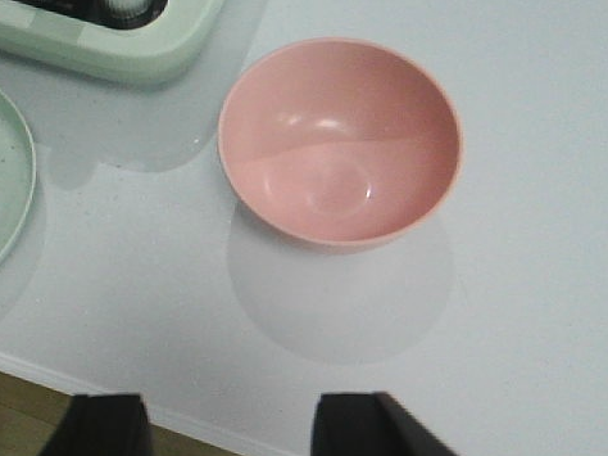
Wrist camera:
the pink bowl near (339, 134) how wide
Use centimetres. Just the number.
13.1

